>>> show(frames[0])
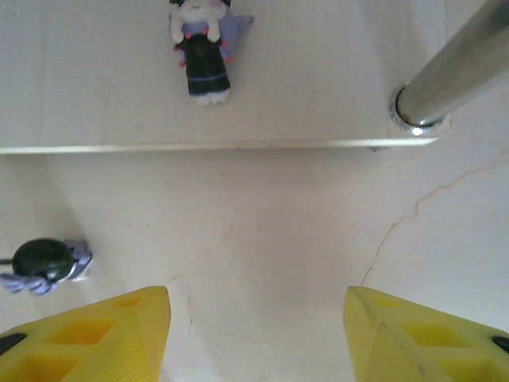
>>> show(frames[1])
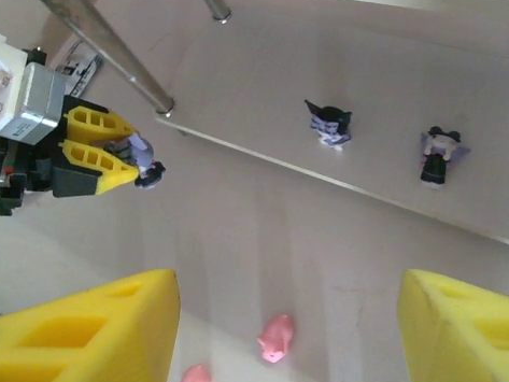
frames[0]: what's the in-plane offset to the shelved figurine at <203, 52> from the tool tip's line Go 2.8 cm left and 6.4 cm up.
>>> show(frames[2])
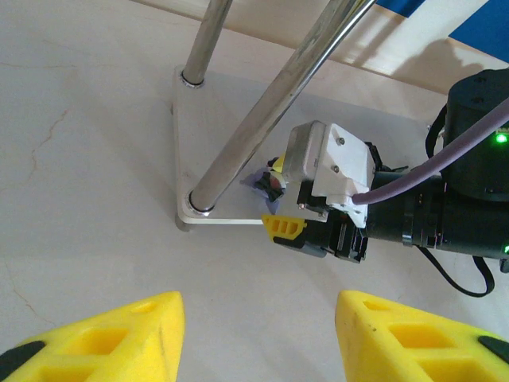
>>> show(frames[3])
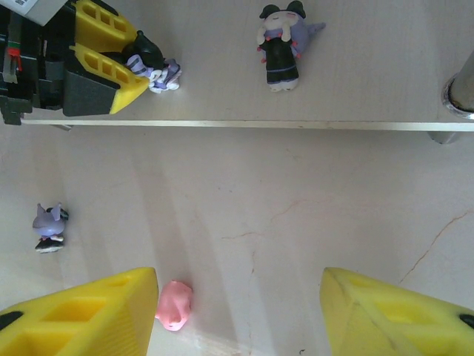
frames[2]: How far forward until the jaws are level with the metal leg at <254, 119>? That'd be 12.9 cm.
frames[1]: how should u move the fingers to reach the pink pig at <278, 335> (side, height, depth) About 0.9 cm left, 30.5 cm down and 23.0 cm forward.
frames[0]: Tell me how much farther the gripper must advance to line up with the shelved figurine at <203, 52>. 10.8 cm ahead.
